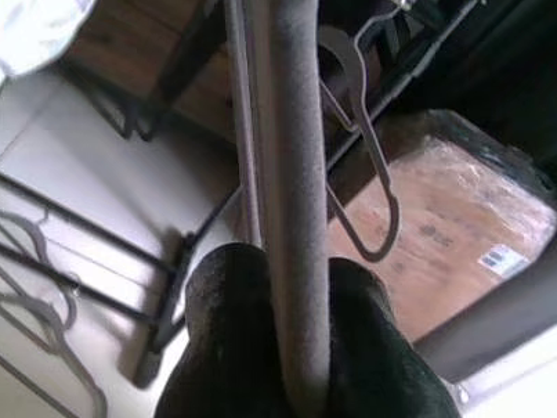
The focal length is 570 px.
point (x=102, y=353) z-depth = 94.8 cm.
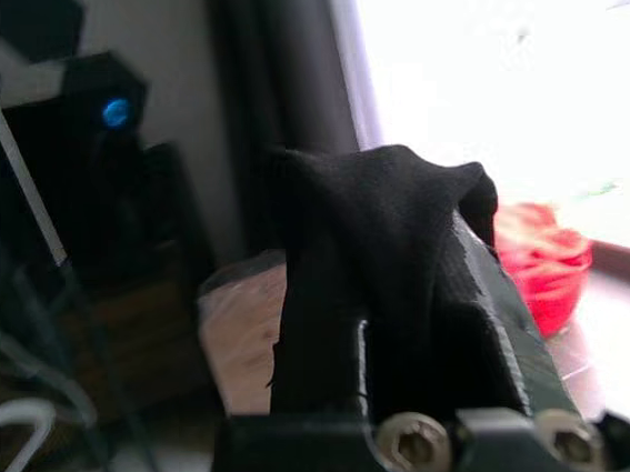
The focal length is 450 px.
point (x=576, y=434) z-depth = 6.5 cm.
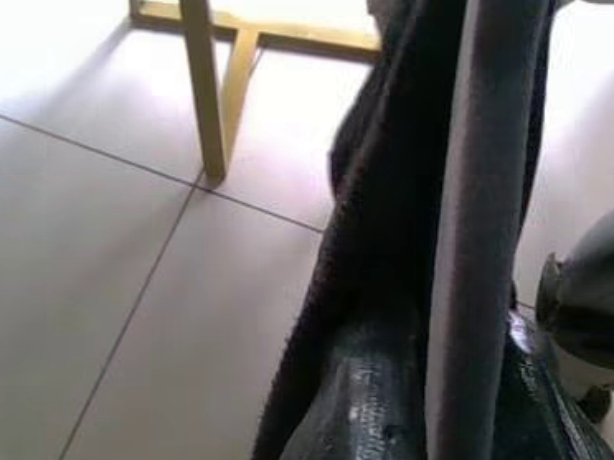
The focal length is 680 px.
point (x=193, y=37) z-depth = 66.8 cm.
